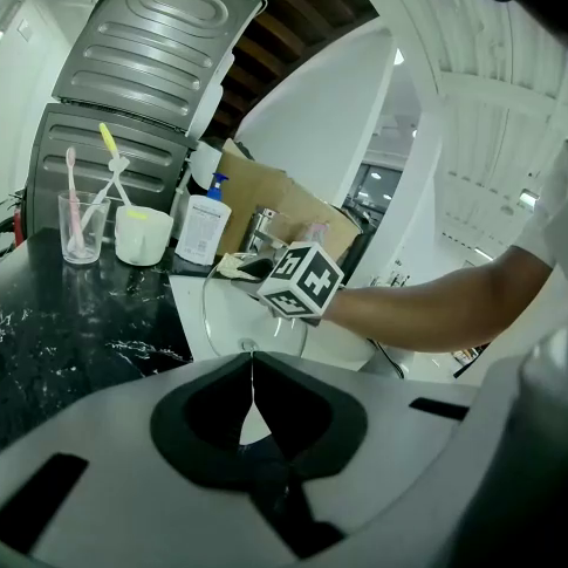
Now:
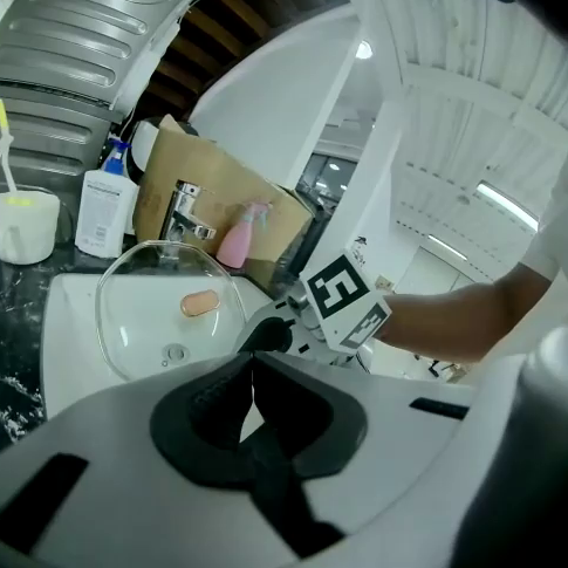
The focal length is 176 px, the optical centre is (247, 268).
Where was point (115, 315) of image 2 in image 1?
[205, 311]
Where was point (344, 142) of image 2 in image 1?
[385, 150]
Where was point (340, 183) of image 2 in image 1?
[382, 192]
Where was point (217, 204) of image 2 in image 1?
[284, 223]
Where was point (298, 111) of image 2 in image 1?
[343, 130]
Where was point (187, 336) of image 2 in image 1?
[255, 334]
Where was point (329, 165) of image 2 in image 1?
[371, 174]
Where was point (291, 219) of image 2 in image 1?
[342, 235]
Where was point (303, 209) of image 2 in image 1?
[353, 225]
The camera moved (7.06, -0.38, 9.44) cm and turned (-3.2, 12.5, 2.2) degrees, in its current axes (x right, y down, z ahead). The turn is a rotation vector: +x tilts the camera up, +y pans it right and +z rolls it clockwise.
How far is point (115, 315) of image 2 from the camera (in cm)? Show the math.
In image 1: (205, 311)
Lens distortion: too large to triangulate
Estimated depth ≈ 28.5 cm
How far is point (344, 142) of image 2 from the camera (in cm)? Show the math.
In image 1: (385, 150)
Lens distortion: too large to triangulate
Estimated depth ≈ 410.7 cm
